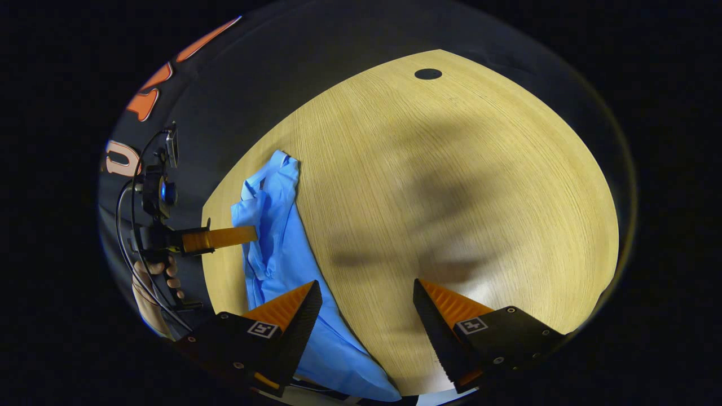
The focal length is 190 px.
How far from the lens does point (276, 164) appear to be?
32.2 centimetres

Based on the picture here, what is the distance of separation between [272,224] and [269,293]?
14.4 centimetres

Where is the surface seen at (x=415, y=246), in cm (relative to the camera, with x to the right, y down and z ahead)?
(5.8, 4.7, 18.3)

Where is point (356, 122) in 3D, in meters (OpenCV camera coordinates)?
(-0.009, -0.164, 0.275)

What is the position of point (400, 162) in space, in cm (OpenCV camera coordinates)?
(4.9, -6.5, 21.7)

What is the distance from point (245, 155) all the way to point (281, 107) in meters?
0.224

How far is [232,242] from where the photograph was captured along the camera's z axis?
214 mm

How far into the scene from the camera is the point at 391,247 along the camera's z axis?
0.195m

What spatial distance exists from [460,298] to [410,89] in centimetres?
33.7

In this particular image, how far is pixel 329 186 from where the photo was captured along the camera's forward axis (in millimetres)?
259

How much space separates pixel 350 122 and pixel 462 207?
0.782ft

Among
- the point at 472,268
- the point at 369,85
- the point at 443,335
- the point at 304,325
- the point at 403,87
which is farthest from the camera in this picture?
the point at 369,85

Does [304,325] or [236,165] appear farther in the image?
[236,165]

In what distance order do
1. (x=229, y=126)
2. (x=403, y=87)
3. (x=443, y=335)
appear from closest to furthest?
(x=443, y=335), (x=403, y=87), (x=229, y=126)

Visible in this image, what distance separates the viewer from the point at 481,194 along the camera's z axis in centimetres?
16.3

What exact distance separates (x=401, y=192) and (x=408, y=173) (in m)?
0.028

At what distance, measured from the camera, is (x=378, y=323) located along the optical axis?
0.174 m

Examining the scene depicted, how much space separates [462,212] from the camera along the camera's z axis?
16.9 centimetres

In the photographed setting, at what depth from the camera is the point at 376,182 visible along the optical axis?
22.5cm

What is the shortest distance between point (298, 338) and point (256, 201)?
31.5 centimetres

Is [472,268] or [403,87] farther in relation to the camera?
[403,87]

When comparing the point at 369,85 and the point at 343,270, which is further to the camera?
the point at 369,85

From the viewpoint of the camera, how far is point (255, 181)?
372 mm
